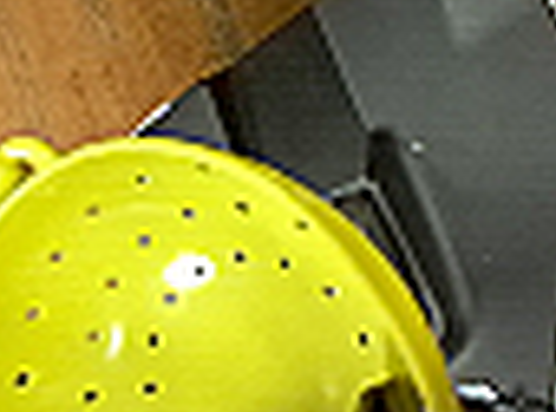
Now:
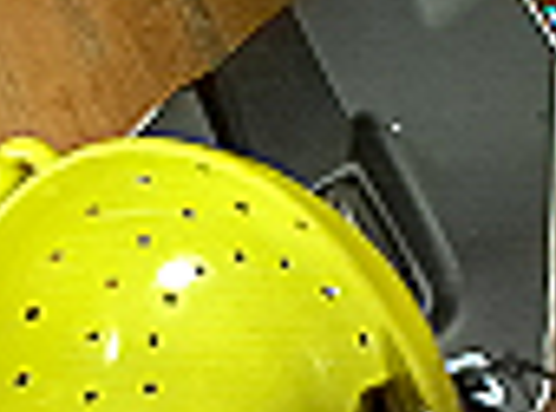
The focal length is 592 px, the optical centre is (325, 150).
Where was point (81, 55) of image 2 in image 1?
[94, 38]
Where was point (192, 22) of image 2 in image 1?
[210, 14]
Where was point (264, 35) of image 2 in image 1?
[284, 36]
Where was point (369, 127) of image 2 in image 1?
[388, 142]
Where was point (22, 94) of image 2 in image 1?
[34, 74]
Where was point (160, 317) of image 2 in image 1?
moved
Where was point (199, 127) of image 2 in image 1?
[211, 127]
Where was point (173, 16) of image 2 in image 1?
[191, 5]
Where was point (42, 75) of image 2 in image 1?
[55, 55]
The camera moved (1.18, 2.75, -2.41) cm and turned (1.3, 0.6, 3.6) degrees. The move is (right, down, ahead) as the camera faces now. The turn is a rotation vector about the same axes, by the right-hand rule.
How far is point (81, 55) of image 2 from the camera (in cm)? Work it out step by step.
In image 1: (94, 38)
Lens distortion: small
Corrected for the turn = (94, 38) rotated by (-1.3, -0.6, -3.6) degrees = (82, 66)
Disparity in y = 66 - 55 = 11 px
Pixels from centre = 66 - 150 = -84 px
Depth = (focal length × move down - pixels from centre × move ahead) / disparity = (592 × 2.75 - (-84) × (-2.41)) / 11 = (1628 - 202.44) / 11 = 1425.56 / 11 = 129.6 cm
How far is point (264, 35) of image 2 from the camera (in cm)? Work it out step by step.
In image 1: (284, 36)
Lens distortion: small
Corrected for the turn = (284, 36) rotated by (-1.3, -0.6, -3.6) degrees = (271, 53)
Disparity in y = 53 - 35 = 18 px
Pixels from centre = 53 - 150 = -97 px
Depth = (focal length × move down - pixels from centre × move ahead) / disparity = (592 × 2.75 - (-97) × (-2.41)) / 18 = (1628 - 233.77) / 18 = 1394.23 / 18 = 77.5 cm
